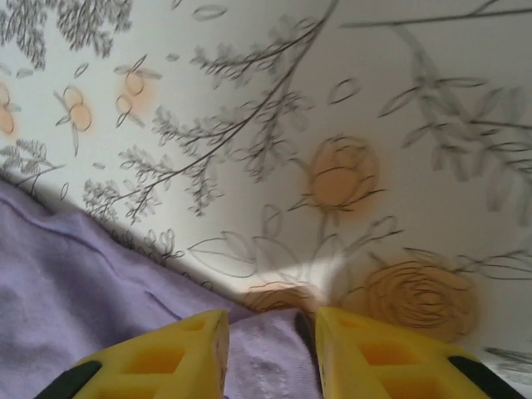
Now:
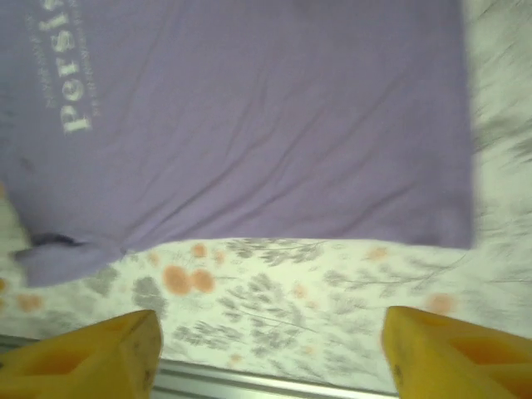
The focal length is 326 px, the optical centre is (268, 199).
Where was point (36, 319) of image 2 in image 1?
out of view
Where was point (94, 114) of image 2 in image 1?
out of view
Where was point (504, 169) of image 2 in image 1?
out of view
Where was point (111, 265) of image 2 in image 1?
out of view
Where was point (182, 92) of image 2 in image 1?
out of view
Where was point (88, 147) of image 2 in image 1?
out of view
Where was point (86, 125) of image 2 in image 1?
out of view
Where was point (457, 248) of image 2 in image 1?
out of view
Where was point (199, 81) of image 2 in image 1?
out of view
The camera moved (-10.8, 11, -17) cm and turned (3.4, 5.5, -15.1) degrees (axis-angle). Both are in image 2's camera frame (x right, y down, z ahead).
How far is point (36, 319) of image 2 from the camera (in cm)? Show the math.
In image 1: out of view, so can't triangulate
Depth by eye ~ 55.3 cm
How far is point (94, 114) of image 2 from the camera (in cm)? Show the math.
In image 1: out of view, so can't triangulate
Depth by eye ~ 40.4 cm
